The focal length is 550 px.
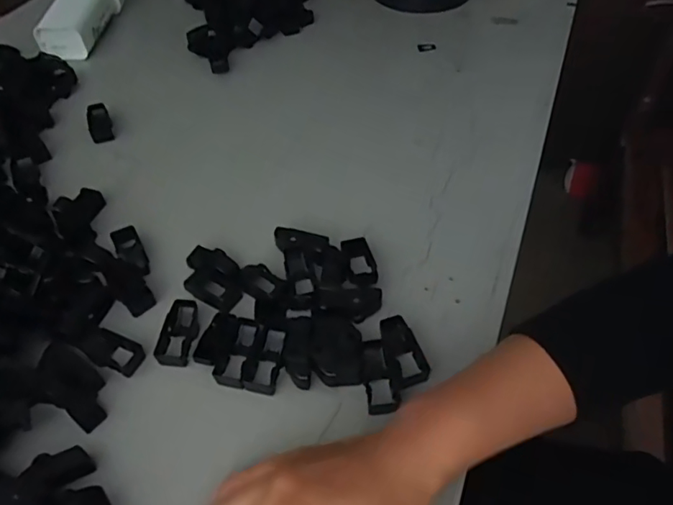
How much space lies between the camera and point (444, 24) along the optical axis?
0.748m

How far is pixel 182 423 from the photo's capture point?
1.256ft

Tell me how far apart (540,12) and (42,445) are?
0.795 metres

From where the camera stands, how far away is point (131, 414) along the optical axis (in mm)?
385

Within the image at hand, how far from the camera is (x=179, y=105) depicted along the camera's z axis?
0.645m

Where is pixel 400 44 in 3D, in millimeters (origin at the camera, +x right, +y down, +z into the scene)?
(85, -277, 727)

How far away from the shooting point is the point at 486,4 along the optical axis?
0.782 m

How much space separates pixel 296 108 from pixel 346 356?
35.2cm

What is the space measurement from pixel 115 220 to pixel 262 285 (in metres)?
0.169

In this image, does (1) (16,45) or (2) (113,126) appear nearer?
(2) (113,126)

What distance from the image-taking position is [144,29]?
77.7 centimetres

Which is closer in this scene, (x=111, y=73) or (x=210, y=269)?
(x=210, y=269)

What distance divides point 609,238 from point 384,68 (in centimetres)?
80.2

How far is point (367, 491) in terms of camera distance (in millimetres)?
277

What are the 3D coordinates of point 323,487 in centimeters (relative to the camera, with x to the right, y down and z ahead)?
(-0.6, 11.8, 27.5)

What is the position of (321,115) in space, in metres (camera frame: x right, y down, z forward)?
(-0.017, -0.159, 0.632)

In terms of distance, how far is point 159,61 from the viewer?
69.8 centimetres

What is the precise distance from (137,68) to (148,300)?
378 mm

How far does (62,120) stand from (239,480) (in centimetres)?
49.5

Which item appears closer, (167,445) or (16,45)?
(167,445)

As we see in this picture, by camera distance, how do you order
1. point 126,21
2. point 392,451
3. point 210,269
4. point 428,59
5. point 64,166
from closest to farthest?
point 392,451 < point 210,269 < point 64,166 < point 428,59 < point 126,21

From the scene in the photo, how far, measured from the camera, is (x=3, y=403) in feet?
1.156

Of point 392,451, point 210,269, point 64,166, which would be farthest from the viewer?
point 64,166
